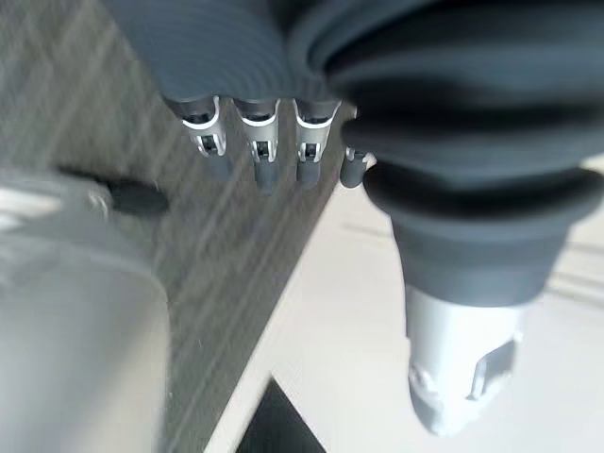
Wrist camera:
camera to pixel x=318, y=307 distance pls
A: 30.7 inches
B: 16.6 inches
A
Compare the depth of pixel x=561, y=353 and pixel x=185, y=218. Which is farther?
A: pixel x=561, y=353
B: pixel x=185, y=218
B
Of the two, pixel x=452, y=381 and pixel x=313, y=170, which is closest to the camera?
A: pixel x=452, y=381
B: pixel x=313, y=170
A
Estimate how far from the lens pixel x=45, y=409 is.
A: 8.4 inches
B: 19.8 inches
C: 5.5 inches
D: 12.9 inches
C
